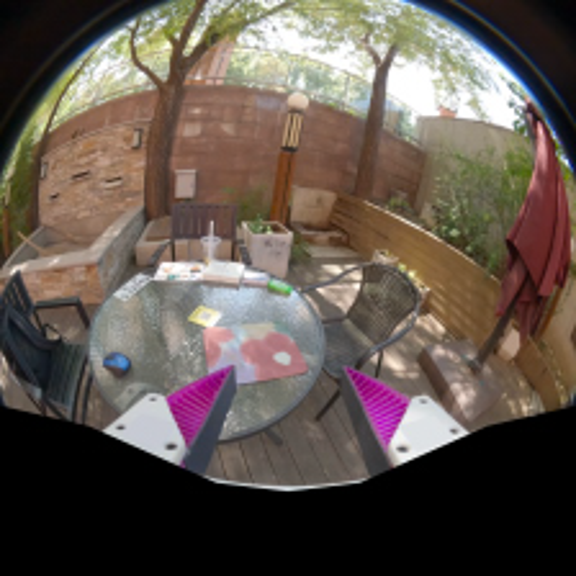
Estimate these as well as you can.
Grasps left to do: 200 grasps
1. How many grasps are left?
200 grasps
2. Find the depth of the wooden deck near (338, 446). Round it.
98 centimetres
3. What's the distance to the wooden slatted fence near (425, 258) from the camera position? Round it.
232 centimetres
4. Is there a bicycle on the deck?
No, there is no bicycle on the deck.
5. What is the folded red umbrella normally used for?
Giving shade from the sun
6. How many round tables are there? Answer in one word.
One
